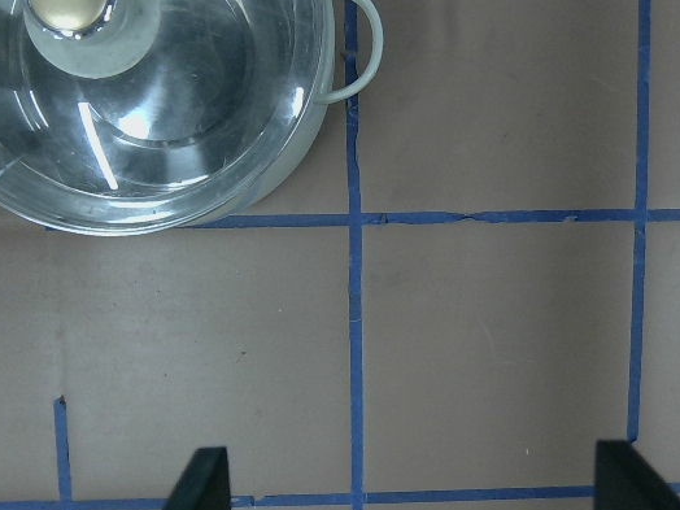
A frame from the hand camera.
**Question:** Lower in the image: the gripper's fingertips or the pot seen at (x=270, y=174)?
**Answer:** the gripper's fingertips

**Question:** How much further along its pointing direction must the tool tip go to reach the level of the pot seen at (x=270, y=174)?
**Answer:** 23.2 cm

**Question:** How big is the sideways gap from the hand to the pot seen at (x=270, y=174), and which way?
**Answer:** 7.2 cm to the left

